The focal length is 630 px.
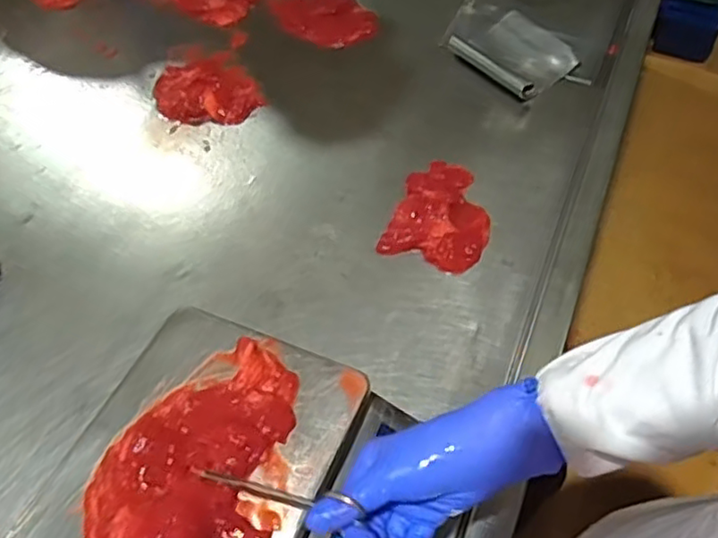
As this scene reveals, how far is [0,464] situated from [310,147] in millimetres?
481

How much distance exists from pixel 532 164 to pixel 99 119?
59.0cm

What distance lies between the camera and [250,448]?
0.484 meters

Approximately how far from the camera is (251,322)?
699mm

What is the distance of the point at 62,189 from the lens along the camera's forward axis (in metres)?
0.817

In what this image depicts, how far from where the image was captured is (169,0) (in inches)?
39.28

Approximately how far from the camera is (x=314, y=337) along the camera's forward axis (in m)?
0.686

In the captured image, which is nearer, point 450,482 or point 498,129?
point 450,482

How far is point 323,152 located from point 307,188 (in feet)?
0.230

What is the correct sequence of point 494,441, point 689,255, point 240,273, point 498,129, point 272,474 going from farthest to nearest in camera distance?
1. point 689,255
2. point 498,129
3. point 240,273
4. point 272,474
5. point 494,441

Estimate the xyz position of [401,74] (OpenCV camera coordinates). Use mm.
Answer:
(63, -282, 888)

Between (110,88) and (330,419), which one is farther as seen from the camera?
(110,88)

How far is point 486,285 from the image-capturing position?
694 millimetres

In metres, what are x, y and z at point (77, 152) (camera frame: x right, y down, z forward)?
(-0.366, -0.156, 0.868)

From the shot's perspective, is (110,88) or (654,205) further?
(654,205)

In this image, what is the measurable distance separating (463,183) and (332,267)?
0.199 metres

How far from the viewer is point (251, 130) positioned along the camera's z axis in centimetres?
86.4

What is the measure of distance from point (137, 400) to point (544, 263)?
0.444 meters

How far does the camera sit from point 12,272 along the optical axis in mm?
760

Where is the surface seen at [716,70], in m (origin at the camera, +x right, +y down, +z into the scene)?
(1.296, -0.720, 2.085)

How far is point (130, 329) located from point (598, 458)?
0.508 m

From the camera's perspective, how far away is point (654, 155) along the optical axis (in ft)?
5.720

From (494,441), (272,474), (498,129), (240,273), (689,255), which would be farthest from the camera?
(689,255)
